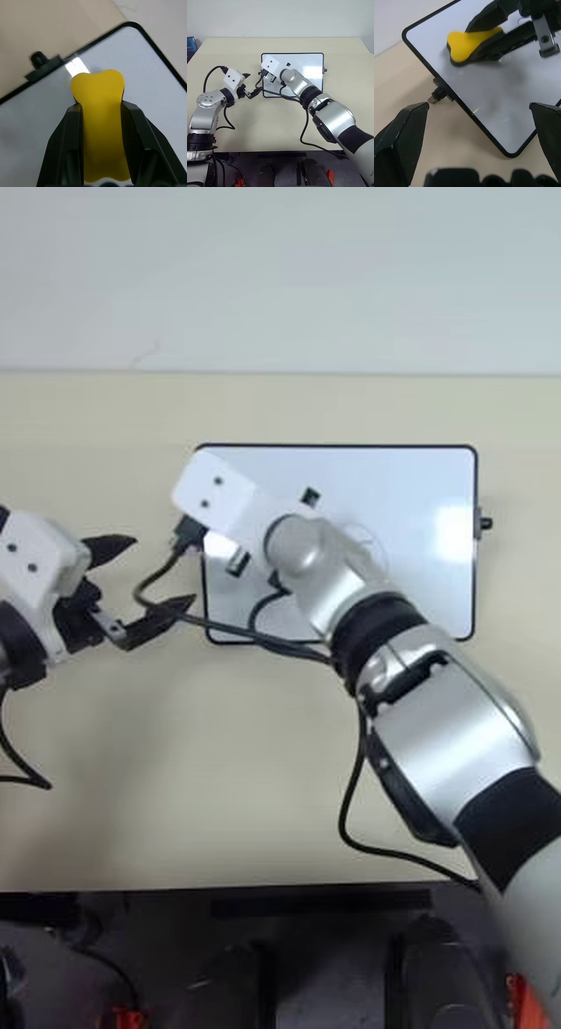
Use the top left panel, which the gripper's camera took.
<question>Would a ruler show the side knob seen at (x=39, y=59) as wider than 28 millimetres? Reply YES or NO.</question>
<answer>NO</answer>
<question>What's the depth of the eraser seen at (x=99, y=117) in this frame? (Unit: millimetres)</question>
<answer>94</answer>
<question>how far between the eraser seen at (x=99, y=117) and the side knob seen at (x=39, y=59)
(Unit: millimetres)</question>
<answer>65</answer>
